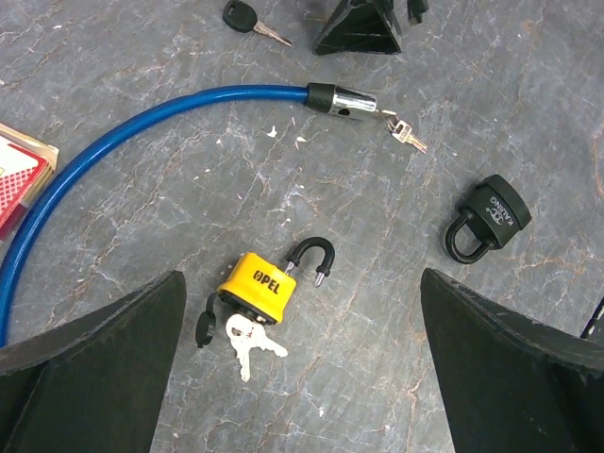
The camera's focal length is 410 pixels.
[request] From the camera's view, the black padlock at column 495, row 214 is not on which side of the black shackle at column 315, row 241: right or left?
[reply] left
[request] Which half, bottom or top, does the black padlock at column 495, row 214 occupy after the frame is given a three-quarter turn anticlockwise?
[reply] bottom
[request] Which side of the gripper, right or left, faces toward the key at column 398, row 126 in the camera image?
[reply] right
